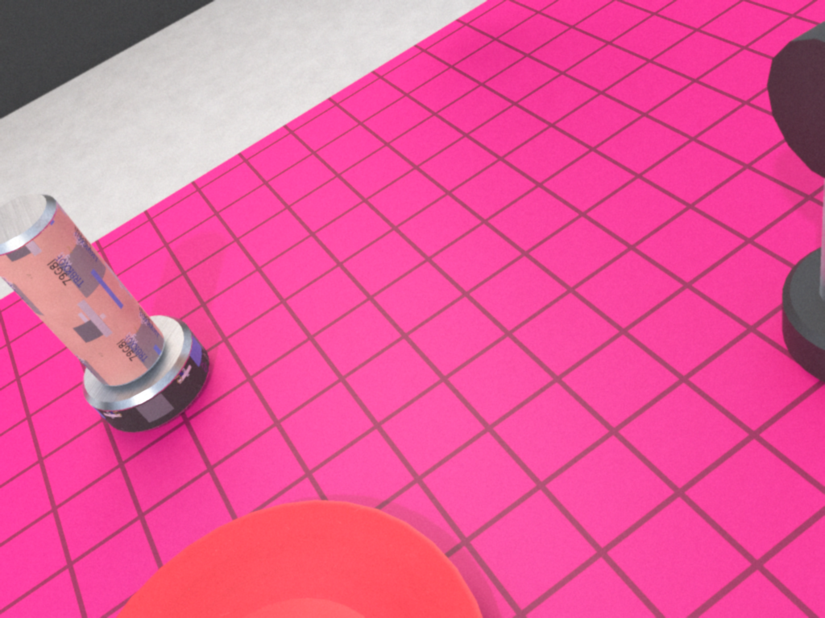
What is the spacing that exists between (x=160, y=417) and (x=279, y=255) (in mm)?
167

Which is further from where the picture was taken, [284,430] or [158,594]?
[284,430]

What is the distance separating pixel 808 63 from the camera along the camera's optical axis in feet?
1.098

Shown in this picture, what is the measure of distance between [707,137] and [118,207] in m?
2.157

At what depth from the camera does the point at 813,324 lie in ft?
1.426

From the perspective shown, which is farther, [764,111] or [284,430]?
[764,111]

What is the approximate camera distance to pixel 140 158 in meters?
2.627

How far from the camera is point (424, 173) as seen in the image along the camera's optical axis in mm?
688

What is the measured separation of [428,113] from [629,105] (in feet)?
0.584

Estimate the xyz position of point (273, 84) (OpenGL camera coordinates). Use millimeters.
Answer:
(-444, 719, -2682)

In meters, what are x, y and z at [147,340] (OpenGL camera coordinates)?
(-0.177, -0.021, -0.563)

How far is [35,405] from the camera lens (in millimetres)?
644

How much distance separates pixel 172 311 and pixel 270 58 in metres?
2.319

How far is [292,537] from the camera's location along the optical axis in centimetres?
47.0

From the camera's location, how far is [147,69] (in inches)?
120.52

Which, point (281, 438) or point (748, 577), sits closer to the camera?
point (748, 577)

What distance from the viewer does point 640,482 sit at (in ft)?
1.457
